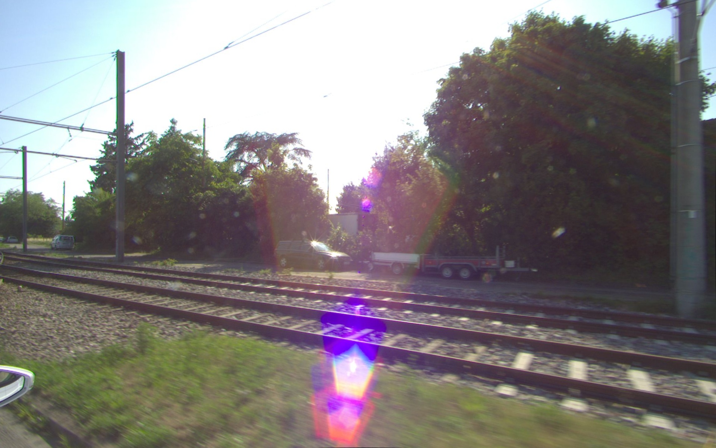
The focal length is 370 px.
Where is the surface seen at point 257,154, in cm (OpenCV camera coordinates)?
(-1221, -886, 4424)

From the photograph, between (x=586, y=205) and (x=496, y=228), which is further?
(x=496, y=228)

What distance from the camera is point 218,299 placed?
923 centimetres

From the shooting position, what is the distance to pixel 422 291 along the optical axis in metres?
10.9

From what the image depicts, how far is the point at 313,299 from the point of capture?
9785mm

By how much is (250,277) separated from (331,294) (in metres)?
4.23

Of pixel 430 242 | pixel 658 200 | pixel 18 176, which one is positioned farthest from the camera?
pixel 18 176

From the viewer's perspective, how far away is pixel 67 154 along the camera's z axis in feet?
67.5

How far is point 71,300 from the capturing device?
9.42 meters

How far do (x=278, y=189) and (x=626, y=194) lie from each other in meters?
19.1

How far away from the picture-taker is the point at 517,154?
16.5 meters

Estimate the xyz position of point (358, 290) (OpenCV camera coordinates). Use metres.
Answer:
(0.02, 1.72, 11.02)

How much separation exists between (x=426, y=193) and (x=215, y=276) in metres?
9.40

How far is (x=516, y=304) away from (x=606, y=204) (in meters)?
8.49

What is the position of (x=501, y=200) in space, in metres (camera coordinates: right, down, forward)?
(5.85, -1.20, 14.97)

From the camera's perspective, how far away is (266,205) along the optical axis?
86.5ft

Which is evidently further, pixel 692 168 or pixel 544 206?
pixel 544 206

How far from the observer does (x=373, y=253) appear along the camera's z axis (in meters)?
17.5

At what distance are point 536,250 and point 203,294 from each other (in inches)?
515

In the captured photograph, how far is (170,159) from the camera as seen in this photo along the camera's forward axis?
2923 centimetres

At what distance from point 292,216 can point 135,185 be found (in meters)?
14.9

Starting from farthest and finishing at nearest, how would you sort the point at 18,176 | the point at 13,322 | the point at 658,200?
the point at 18,176
the point at 658,200
the point at 13,322

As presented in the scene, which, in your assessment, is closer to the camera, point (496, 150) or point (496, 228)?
point (496, 150)
